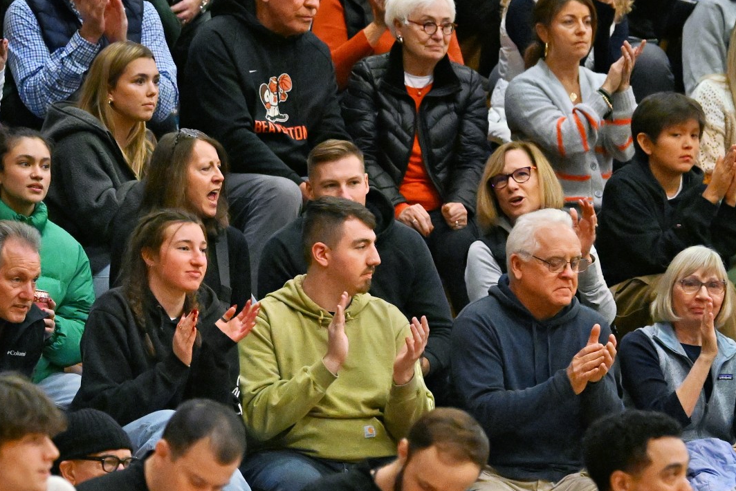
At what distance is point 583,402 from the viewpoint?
32.3 ft

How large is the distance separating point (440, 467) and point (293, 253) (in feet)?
10.5

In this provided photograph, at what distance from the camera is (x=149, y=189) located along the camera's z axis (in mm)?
10788

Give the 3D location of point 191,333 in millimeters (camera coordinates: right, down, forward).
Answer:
(-597, 298, 9082)

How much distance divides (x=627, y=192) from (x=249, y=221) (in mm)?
1785

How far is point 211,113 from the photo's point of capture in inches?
499

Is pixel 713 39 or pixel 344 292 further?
pixel 713 39

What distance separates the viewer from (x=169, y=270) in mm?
9466

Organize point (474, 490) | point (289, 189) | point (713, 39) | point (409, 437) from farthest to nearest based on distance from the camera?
point (713, 39) > point (289, 189) > point (474, 490) > point (409, 437)

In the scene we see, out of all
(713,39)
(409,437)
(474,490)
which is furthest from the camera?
(713,39)

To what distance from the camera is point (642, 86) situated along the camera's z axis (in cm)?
1531

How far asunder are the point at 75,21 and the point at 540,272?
347 centimetres

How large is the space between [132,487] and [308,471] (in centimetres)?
177

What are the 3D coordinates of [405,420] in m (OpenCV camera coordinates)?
(0.14, 0.63, 9.67)

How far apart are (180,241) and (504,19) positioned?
5.40 metres

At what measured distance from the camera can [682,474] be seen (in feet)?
27.6

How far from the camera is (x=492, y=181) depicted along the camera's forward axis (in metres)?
12.1

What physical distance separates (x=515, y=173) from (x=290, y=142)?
4.74 feet

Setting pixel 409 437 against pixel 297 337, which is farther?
pixel 297 337

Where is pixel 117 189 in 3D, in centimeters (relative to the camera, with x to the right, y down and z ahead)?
(-107, -24, 1148)

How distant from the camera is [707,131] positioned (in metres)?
14.2

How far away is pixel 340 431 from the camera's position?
31.9ft

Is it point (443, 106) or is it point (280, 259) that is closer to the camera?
point (280, 259)
